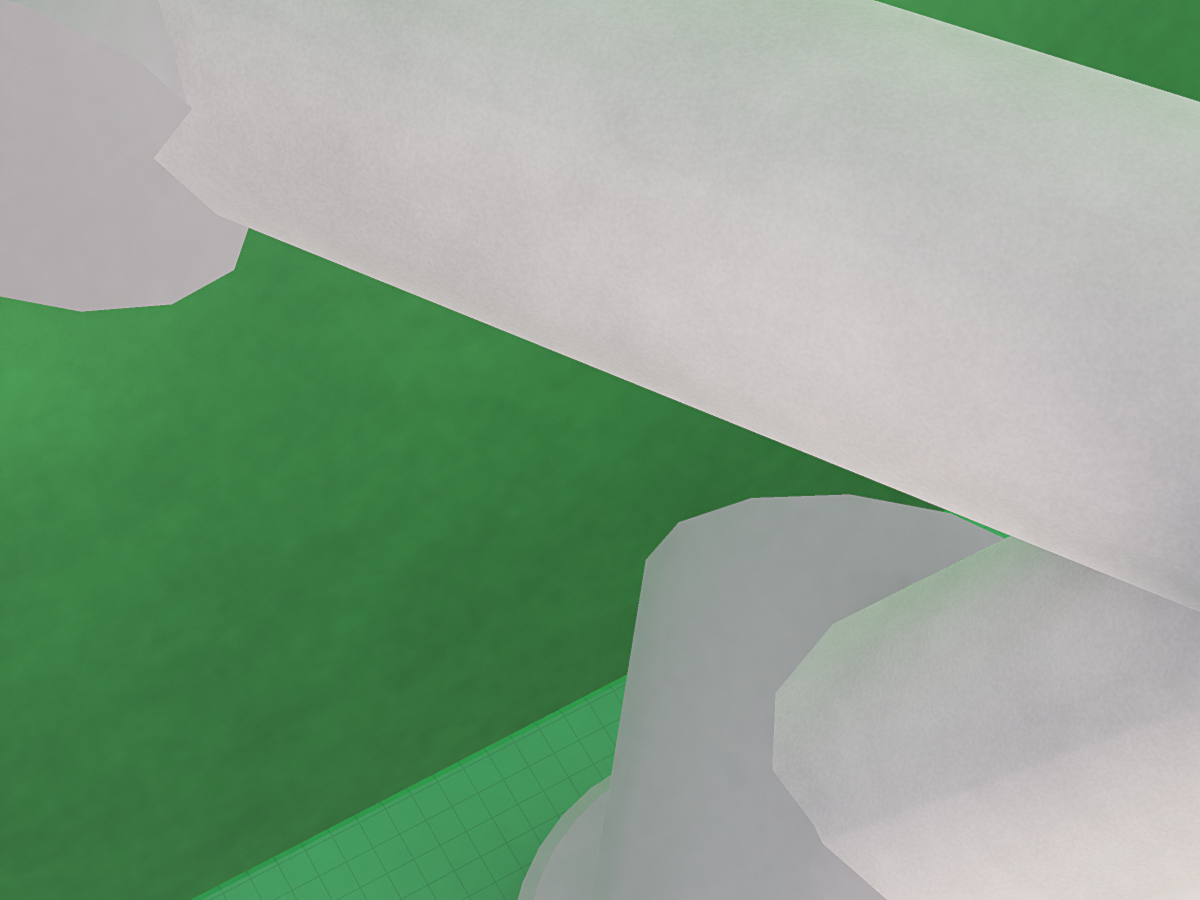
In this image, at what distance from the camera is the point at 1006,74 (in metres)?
0.308

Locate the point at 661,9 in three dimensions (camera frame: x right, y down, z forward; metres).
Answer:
(0.009, -0.067, 0.321)

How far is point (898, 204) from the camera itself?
11.78 inches

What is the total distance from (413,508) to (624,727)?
0.497 metres

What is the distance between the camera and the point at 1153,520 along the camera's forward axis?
0.963 feet

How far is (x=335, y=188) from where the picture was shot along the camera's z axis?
0.343m

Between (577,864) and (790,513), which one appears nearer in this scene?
(790,513)

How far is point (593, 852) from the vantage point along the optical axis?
1.789ft

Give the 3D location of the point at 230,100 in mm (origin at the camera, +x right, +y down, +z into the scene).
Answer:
(-60, -57, 345)

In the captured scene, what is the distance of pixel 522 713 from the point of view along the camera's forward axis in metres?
1.242

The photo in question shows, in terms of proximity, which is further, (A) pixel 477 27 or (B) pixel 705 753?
(B) pixel 705 753

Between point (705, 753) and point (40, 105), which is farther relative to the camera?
point (705, 753)

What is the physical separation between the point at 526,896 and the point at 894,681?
19.6 cm

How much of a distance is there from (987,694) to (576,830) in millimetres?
218

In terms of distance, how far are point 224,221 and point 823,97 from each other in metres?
0.122

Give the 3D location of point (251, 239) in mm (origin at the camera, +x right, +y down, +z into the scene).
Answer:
(-114, -69, 690)

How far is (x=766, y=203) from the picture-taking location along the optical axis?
306mm

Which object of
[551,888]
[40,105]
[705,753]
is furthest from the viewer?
[551,888]

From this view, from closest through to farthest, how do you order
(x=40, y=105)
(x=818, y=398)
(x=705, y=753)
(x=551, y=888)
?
1. (x=818, y=398)
2. (x=40, y=105)
3. (x=705, y=753)
4. (x=551, y=888)

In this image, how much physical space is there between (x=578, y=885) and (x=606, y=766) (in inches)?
2.30

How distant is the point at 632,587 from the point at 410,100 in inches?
33.34

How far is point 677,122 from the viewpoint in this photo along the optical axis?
0.313m

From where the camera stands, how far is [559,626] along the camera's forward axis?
1.153 m
